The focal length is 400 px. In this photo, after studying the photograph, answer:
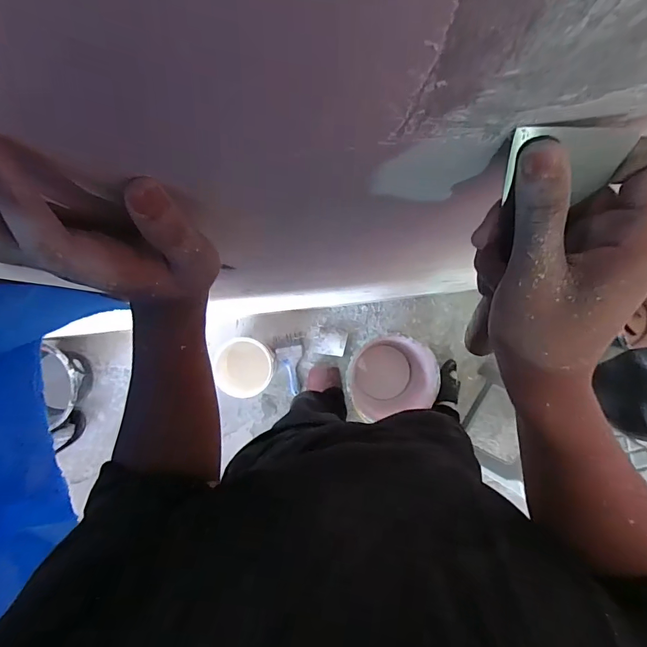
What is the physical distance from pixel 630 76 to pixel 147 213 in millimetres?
198

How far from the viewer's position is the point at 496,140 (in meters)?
0.184

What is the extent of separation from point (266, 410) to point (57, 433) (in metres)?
0.657

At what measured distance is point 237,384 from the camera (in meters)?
1.347

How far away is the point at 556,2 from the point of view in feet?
0.339

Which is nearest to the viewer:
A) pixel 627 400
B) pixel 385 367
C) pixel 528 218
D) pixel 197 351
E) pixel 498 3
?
pixel 498 3

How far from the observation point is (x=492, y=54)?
121 millimetres

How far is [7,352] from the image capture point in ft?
1.690

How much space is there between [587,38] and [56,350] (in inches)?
53.91

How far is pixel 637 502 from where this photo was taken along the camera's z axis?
0.882 ft

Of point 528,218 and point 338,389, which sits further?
point 338,389

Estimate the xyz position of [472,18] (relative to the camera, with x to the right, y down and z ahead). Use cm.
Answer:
(3.9, -8.0, 10.5)

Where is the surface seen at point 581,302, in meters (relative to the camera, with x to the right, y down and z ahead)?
(0.117, -0.010, 0.182)

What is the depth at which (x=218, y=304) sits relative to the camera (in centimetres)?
131.4

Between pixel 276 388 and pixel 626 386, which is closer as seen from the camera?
pixel 626 386

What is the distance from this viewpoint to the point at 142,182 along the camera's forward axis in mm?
175

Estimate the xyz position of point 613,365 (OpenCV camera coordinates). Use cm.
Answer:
(83.9, 12.0, 115.9)

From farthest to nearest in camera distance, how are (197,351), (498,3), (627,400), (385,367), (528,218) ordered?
(385,367)
(627,400)
(197,351)
(528,218)
(498,3)

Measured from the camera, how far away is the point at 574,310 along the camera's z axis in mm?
184

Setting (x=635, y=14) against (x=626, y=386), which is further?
(x=626, y=386)

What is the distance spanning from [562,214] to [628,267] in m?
0.035

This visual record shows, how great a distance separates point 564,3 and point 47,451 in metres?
0.741

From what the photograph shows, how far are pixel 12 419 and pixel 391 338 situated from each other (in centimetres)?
94.0
